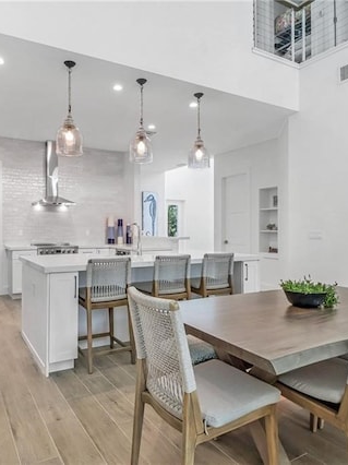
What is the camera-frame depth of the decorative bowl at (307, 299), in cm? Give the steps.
Opposite edges: (283, 292), (326, 295)
True span across the view: about 25.1 cm
Span in the image = sqrt((326 - 283)^2 + (295 - 292)^2) = 43 px
Focal length: about 330 px
Distance = focal length * true span / span in the image = 330 * 25.1 / 43 = 192.6 cm
